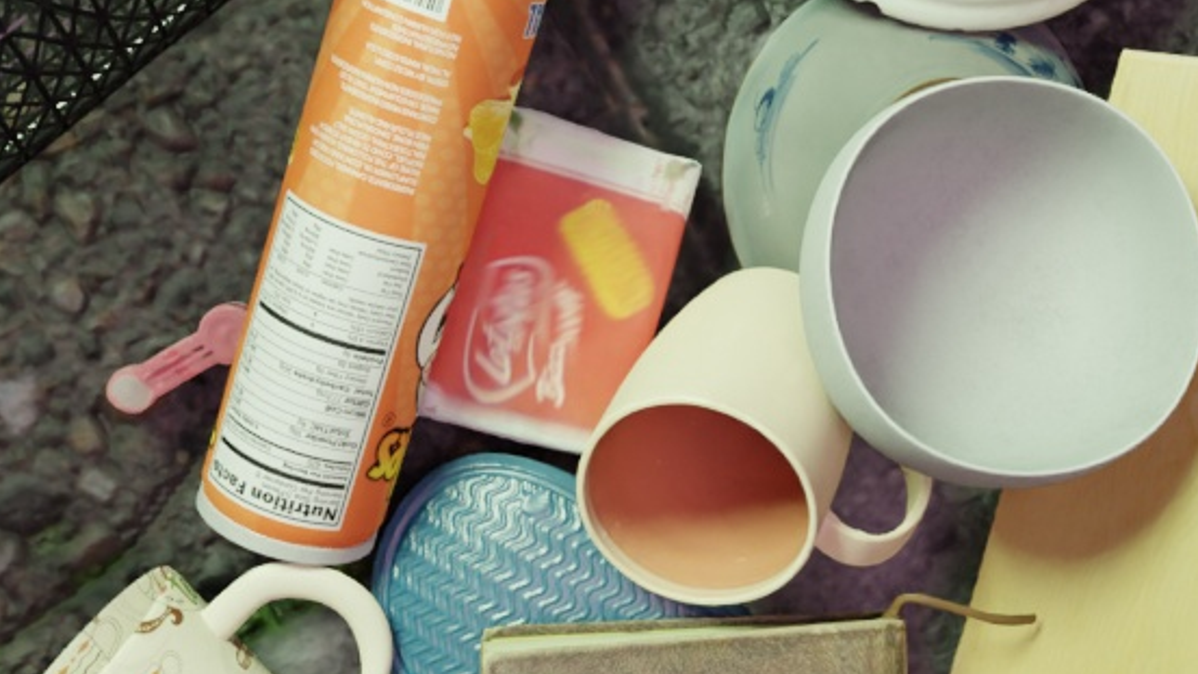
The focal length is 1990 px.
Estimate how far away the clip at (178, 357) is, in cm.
69.0
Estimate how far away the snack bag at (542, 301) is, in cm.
70.2
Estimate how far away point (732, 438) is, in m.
0.638
